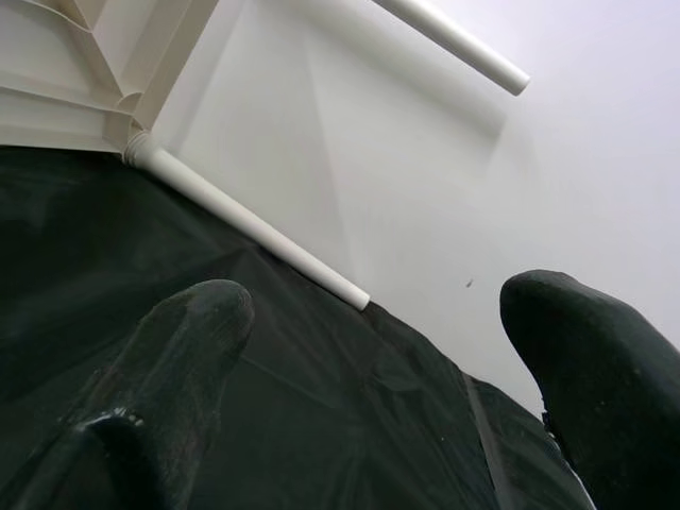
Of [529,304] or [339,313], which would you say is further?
[339,313]

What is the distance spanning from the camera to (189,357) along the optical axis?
6.6cm

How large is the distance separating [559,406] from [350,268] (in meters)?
0.480

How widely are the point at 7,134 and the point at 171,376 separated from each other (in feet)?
1.358

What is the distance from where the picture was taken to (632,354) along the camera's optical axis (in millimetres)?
63

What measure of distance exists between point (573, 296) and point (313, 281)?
452 millimetres

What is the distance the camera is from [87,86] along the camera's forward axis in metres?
0.438

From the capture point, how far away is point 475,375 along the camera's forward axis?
53.9 centimetres

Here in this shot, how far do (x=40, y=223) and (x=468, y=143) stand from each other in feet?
1.448

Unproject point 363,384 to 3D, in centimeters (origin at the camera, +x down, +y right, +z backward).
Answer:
(11.6, 2.1, -36.9)

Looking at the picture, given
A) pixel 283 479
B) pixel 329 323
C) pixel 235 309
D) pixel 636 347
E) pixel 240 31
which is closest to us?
pixel 636 347

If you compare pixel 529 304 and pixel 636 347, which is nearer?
pixel 636 347

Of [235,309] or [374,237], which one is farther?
[374,237]

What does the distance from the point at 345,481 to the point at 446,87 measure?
44.2cm

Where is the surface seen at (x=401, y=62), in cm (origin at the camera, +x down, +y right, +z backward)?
(-23.0, 7.6, -52.4)

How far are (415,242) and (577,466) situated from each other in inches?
18.60

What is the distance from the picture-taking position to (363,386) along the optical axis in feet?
1.204

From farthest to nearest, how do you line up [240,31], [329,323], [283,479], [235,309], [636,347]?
[240,31] → [329,323] → [283,479] → [235,309] → [636,347]

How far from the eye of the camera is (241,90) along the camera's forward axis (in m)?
0.577

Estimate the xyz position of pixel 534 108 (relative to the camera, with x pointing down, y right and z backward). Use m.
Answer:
(-0.166, 0.231, -0.501)

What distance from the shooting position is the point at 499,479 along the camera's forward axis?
0.365 m

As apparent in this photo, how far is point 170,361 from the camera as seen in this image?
63 mm

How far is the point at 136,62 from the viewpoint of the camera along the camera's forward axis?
47.4 centimetres
